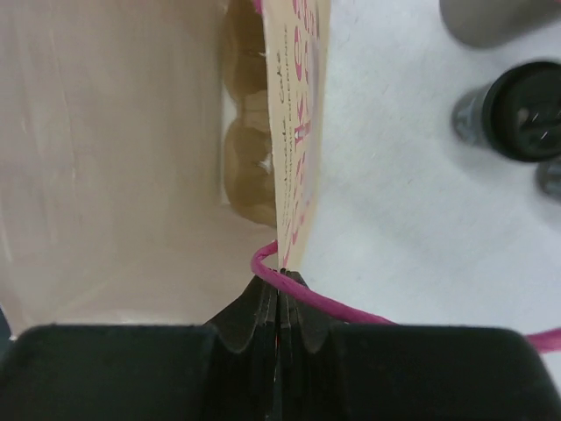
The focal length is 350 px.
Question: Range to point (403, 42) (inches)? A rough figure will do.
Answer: I'd estimate 15 in.

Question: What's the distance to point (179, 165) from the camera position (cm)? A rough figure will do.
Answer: 30 cm or so.

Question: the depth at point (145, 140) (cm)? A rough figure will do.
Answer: The depth is 26 cm.

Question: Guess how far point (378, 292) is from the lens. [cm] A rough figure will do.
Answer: It's about 43 cm away.

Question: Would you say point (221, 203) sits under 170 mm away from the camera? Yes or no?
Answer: no

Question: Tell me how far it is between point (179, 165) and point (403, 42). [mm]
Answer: Estimated: 271 mm.

